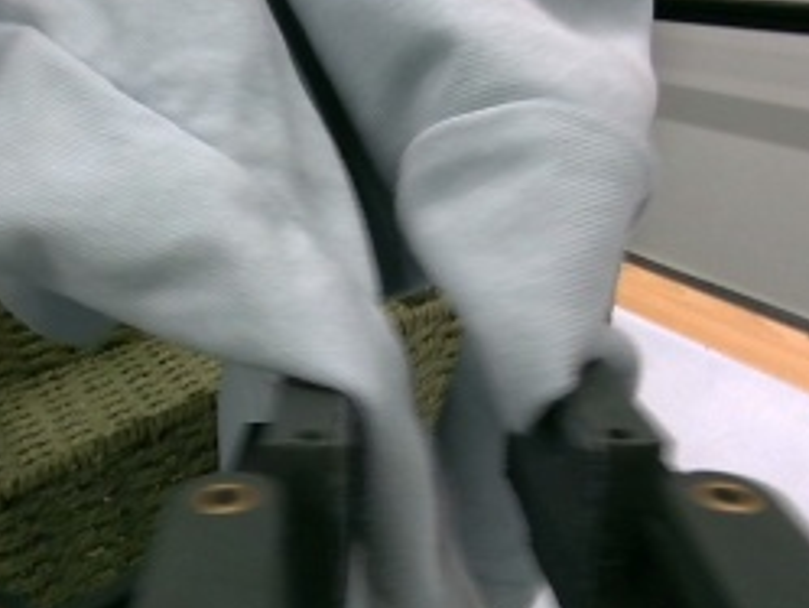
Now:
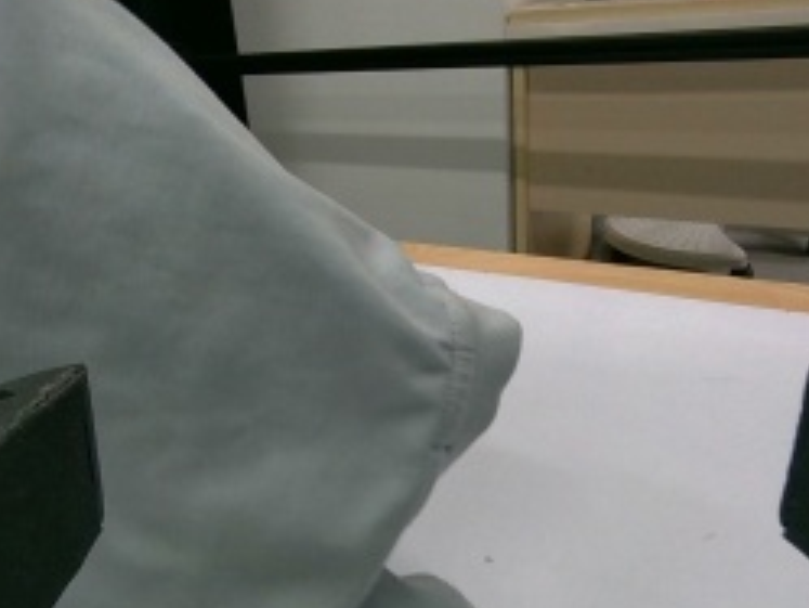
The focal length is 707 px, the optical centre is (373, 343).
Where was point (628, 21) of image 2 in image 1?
out of view
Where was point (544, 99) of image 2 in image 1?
out of view
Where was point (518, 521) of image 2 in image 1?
out of view
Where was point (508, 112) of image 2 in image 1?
out of view
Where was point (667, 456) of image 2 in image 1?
out of view
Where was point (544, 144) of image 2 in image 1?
out of view
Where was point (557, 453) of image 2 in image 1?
out of view
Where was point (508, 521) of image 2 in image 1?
out of view
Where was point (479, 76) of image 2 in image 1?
out of view
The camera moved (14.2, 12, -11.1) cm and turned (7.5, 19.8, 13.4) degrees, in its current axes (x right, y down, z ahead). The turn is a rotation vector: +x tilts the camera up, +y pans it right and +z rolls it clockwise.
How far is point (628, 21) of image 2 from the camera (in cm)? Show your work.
Same point in image 1: out of view, so can't triangulate
Depth by eye ≈ 138.7 cm
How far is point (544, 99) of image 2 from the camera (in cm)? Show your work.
Same point in image 1: out of view, so can't triangulate
Depth by eye ≈ 155.5 cm
